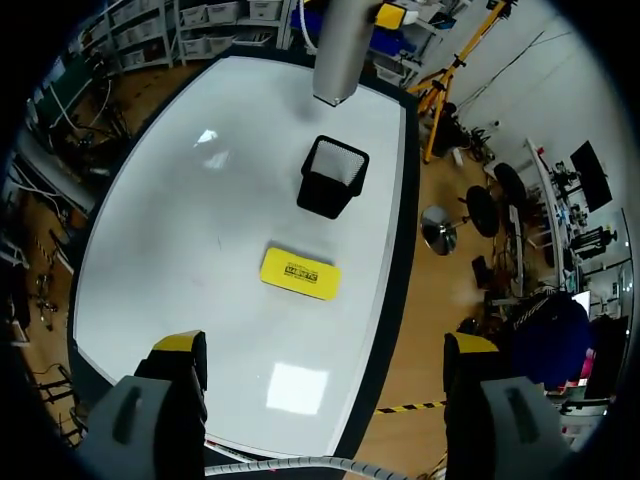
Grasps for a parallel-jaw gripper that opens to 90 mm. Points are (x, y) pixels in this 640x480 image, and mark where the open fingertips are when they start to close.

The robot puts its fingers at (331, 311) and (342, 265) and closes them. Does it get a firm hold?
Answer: No

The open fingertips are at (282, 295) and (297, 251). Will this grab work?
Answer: Yes

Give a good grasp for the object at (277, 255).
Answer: [[292, 298], [306, 254]]

